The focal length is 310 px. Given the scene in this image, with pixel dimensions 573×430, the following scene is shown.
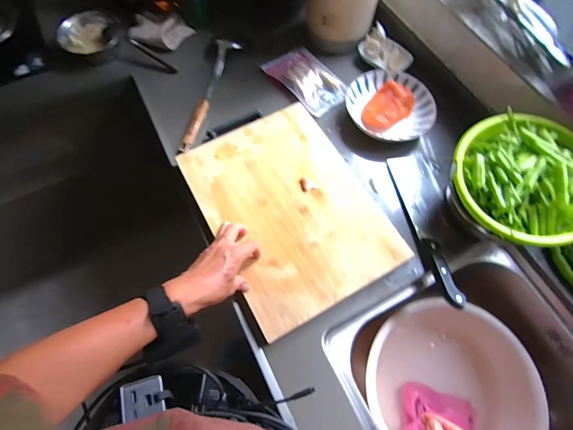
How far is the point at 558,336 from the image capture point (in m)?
0.55

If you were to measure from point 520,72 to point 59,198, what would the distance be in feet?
4.62

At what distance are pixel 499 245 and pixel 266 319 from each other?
437mm

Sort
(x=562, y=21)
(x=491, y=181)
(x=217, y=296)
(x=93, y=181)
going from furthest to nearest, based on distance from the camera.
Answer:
(x=93, y=181) > (x=562, y=21) > (x=491, y=181) > (x=217, y=296)

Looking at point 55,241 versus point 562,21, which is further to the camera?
point 55,241

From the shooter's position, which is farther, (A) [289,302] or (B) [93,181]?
(B) [93,181]

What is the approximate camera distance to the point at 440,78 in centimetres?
65.9

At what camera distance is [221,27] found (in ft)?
2.46

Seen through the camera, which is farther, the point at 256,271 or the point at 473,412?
the point at 473,412

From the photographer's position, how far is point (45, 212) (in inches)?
45.13

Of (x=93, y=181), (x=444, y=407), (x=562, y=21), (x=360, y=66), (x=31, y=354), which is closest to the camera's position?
(x=31, y=354)

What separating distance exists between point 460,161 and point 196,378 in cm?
49.7

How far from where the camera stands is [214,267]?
41.5 cm

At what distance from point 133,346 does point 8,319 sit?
1313 millimetres

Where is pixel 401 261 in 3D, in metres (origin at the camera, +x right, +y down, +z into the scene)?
(0.192, 0.077, 0.516)

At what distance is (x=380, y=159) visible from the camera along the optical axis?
625 millimetres

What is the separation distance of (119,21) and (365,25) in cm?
54.7

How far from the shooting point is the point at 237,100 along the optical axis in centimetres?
68.4

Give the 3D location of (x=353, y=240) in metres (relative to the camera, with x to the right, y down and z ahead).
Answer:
(0.115, 0.043, 0.527)

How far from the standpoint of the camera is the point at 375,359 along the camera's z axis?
555 millimetres

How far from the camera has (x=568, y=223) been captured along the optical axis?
0.47 metres

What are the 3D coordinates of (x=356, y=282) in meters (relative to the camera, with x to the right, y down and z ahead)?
(0.113, 0.109, 0.498)

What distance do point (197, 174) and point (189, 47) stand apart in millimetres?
365
